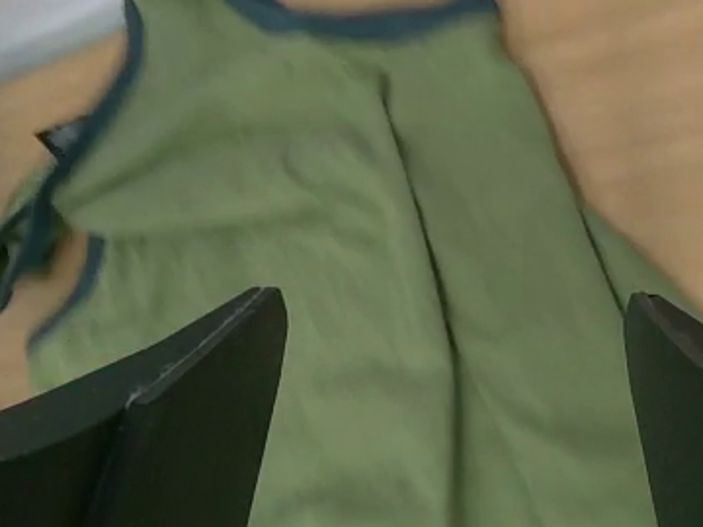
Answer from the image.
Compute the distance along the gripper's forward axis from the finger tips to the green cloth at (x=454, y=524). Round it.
approximately 5 cm
